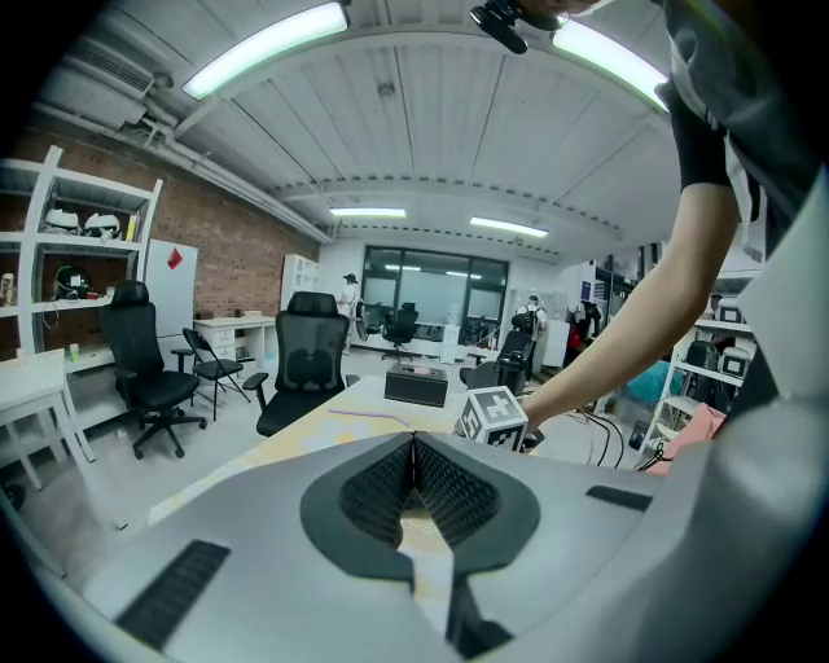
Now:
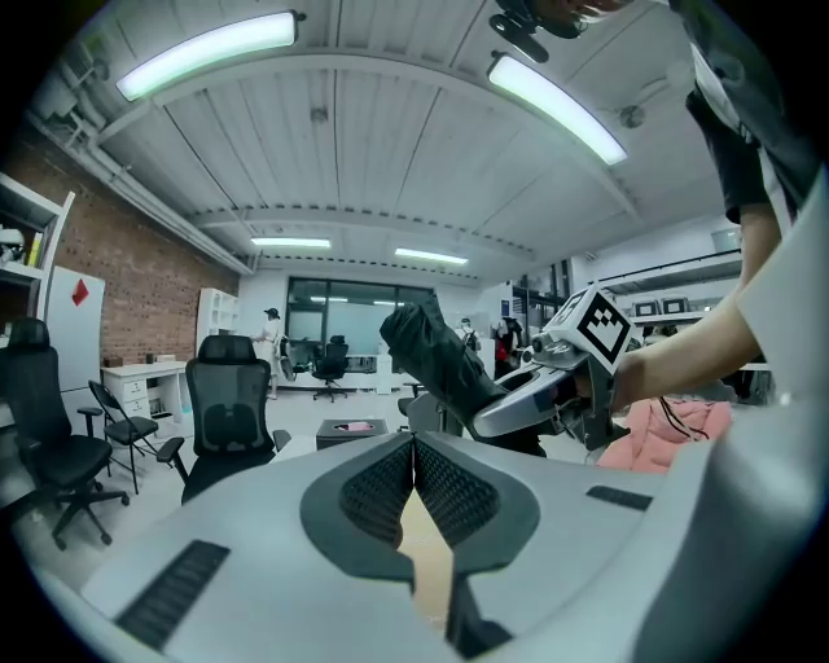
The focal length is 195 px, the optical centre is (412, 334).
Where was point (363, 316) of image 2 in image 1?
[434, 286]
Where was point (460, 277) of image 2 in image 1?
[539, 251]
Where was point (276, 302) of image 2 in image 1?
[354, 268]
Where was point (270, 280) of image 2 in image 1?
[348, 248]
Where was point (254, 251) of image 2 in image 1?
[333, 221]
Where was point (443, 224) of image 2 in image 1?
[522, 193]
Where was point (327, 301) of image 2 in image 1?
[400, 269]
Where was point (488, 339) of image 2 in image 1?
[562, 323]
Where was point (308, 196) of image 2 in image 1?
[383, 167]
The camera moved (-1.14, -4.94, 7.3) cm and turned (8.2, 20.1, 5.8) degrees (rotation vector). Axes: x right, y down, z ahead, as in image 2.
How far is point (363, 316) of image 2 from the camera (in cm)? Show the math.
In image 1: (434, 286)
Lens distortion: small
Corrected for the turn = (434, 286) rotated by (-8.2, -20.1, -5.8) degrees = (361, 316)
Disparity in x = 361 - 363 = -2 px, too small to triangulate
Depth ~ 451.4 cm
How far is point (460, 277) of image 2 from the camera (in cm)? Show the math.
In image 1: (539, 251)
Lens distortion: too large to triangulate
Depth ~ 511.2 cm
